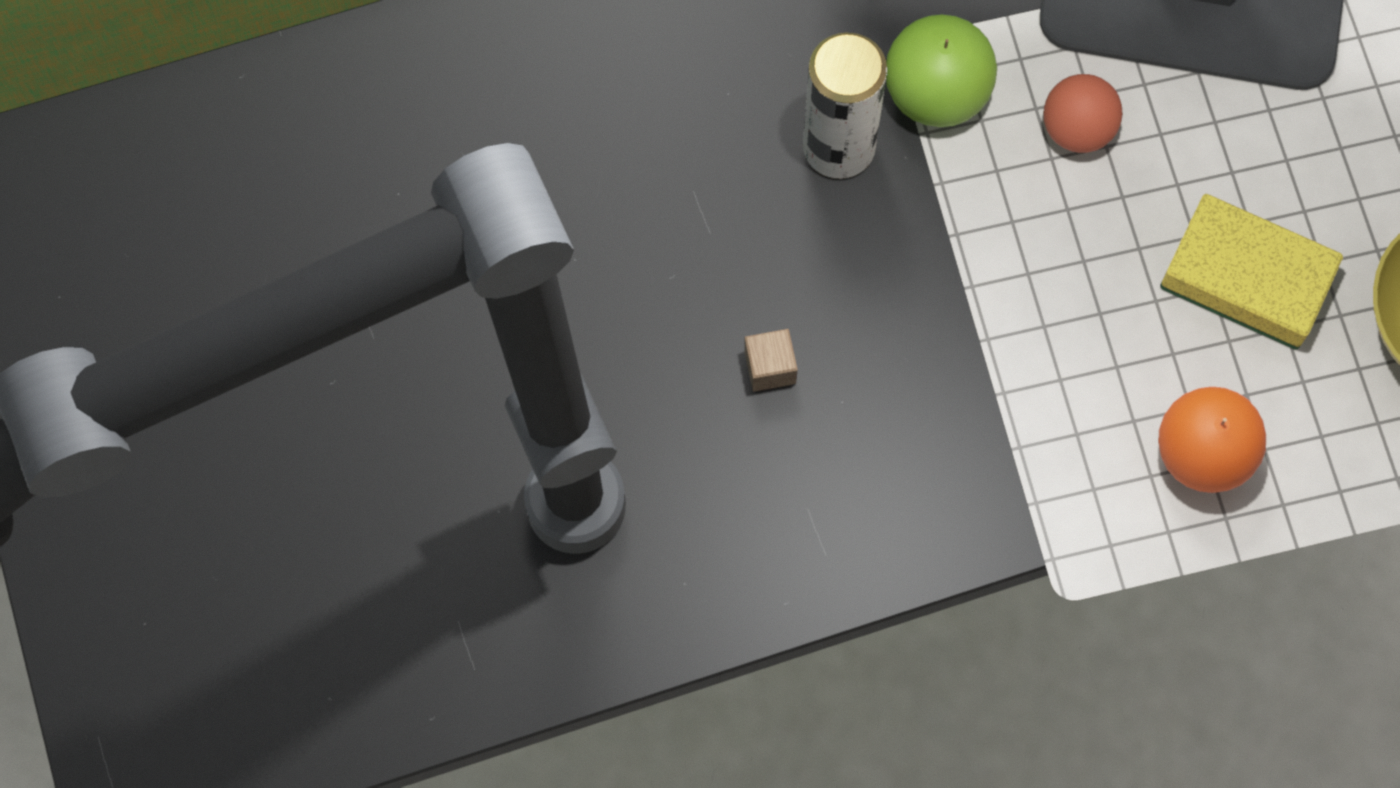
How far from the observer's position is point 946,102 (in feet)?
5.541

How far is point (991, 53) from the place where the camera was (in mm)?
1701

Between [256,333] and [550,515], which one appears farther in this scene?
[550,515]

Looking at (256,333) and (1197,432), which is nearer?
(256,333)

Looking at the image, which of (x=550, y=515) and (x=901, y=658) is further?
(x=901, y=658)

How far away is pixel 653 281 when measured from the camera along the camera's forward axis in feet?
5.604

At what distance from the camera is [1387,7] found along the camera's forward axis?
1.774 meters

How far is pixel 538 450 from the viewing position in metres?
1.463

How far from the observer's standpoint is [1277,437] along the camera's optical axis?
1.666m

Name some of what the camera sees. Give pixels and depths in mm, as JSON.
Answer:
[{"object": "sponge", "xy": [1251, 271], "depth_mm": 1672}, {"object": "block", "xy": [770, 360], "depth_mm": 1655}]

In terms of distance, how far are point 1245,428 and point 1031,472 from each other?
0.151 m

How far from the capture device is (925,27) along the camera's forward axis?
169.5cm

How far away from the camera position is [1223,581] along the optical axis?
2.452 meters

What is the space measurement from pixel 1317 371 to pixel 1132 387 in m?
0.132

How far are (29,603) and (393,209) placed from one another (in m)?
0.378

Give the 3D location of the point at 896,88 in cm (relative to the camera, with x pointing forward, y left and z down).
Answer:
(170.2, -14.1, -21.9)

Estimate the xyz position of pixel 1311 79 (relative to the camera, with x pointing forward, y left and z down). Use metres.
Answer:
(1.744, -0.449, -0.231)

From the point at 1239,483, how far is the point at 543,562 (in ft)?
1.572
